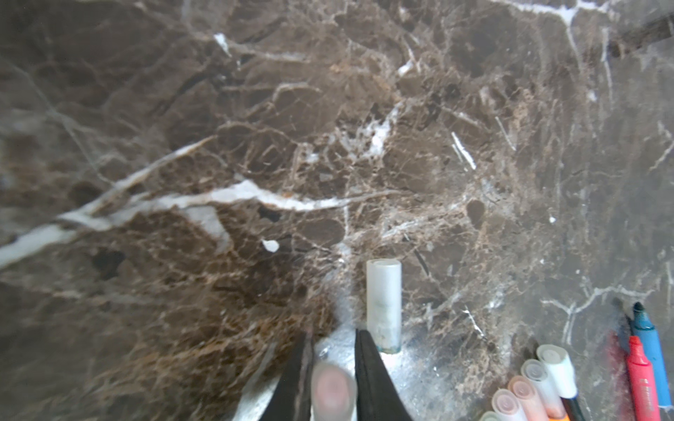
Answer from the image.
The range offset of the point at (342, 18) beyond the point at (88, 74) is 3.4 centimetres.
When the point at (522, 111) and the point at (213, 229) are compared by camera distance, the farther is the point at (522, 111).
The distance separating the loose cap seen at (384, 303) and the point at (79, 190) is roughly 11.2 centimetres.
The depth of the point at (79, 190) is 7.0 centimetres.
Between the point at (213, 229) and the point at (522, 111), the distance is 20.2 centimetres.
